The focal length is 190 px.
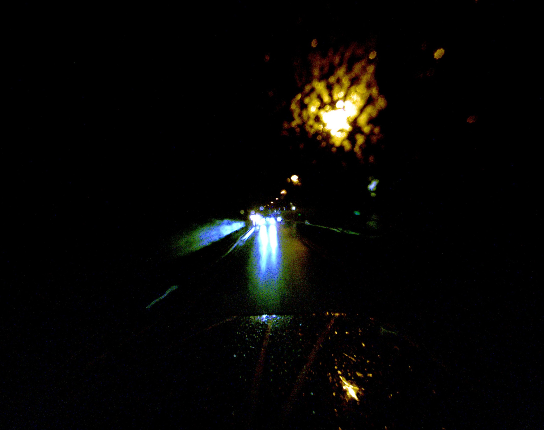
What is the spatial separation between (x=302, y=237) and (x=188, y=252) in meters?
7.96

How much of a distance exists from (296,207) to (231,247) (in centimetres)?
3594

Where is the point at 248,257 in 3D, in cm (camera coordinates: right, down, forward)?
(-98, 160, 766)

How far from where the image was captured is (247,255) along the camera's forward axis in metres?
8.07

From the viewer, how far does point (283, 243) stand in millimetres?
11000

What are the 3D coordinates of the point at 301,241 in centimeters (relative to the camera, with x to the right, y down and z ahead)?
(169, 146, 1149)

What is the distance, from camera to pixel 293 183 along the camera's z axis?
70.8 ft

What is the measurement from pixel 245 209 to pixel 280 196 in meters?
12.3

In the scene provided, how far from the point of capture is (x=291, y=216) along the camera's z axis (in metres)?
49.9

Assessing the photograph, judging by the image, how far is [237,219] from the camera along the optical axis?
18.7 meters

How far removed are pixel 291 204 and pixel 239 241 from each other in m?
38.5

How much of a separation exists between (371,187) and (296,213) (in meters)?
32.0

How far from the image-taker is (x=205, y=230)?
364 inches

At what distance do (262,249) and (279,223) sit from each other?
23.2 meters

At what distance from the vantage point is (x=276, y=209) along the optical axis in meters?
77.1

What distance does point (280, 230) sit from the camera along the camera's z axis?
1979 centimetres

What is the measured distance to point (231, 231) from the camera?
589 inches

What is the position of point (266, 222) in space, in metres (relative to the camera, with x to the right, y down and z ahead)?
(-0.99, 0.74, 29.06)
